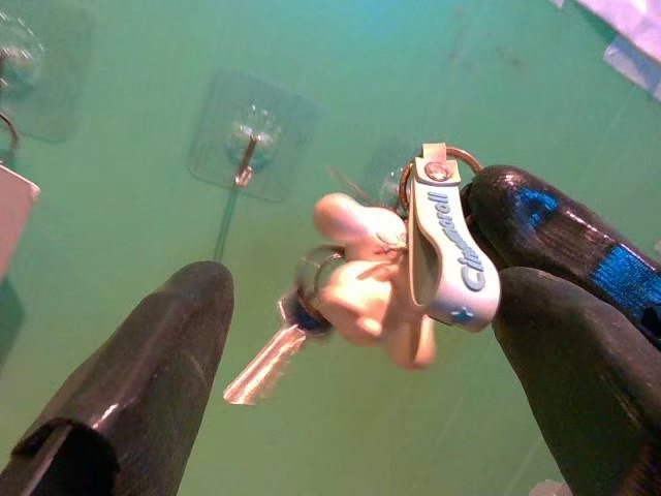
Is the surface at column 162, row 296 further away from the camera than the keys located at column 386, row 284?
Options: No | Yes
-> No
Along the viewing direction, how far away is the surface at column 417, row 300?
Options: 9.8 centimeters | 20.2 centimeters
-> 9.8 centimeters
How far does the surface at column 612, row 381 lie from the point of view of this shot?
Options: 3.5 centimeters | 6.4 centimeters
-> 6.4 centimeters
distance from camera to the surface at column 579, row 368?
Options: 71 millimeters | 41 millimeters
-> 71 millimeters
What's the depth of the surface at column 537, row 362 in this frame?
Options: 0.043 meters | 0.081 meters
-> 0.081 meters
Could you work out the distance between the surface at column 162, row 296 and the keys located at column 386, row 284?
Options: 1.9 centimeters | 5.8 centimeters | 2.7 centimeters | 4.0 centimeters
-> 5.8 centimeters
